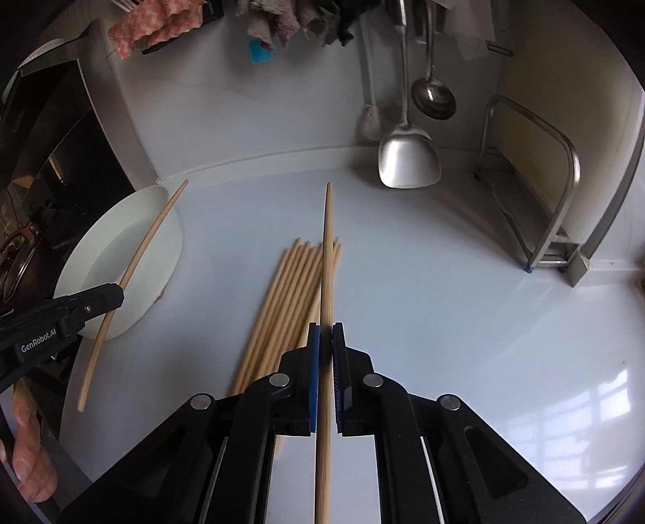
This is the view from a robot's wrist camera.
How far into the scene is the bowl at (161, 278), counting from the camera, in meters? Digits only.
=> 0.271
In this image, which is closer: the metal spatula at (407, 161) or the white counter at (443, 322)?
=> white counter
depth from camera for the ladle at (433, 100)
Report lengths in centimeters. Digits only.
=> 24.6
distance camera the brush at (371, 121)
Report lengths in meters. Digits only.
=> 0.329
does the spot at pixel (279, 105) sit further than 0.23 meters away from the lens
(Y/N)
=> Y.
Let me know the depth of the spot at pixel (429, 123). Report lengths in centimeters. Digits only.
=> 32.5
